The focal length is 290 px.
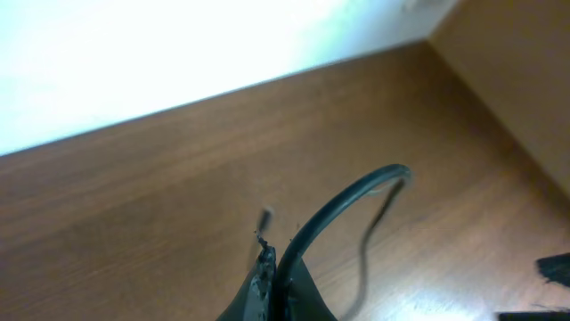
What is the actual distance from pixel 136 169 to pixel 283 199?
0.854ft

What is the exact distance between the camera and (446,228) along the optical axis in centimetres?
58.9

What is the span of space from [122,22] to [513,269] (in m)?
0.813

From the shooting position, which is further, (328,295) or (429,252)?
(429,252)

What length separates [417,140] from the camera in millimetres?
682

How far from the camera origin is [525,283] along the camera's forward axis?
57.6 cm

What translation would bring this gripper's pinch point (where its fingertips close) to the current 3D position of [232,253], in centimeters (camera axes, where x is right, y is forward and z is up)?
(-8.6, 37.3, -11.7)

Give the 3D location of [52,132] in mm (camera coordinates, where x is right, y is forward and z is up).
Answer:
(-376, 460, 46)

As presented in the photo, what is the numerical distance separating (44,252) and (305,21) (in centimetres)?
56.2

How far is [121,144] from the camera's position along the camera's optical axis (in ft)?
1.659

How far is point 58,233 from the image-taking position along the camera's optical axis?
42.2cm

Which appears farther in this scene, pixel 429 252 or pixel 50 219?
pixel 429 252

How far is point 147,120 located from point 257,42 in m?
0.251

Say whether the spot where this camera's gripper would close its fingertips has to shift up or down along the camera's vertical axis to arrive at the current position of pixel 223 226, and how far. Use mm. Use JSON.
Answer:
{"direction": "down", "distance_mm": 77}

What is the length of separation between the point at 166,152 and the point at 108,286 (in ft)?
0.747

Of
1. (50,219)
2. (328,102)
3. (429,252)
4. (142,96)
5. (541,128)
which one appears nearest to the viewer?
(50,219)

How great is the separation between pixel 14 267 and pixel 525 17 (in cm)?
109.8

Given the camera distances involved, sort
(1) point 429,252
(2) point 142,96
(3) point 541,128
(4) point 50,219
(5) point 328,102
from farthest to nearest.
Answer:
(3) point 541,128, (5) point 328,102, (1) point 429,252, (2) point 142,96, (4) point 50,219

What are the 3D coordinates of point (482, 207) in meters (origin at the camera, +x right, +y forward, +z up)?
(0.438, 0.638, -0.103)

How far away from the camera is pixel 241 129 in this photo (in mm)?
579

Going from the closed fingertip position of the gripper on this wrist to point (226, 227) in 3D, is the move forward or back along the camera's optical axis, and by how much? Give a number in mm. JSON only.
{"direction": "forward", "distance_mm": 390}

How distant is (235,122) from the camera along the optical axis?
582mm

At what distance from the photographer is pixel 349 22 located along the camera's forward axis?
0.619 meters

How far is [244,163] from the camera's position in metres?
0.547

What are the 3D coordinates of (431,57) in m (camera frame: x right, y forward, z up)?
(0.433, 0.852, 0.306)

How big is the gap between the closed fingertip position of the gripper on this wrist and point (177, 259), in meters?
0.405
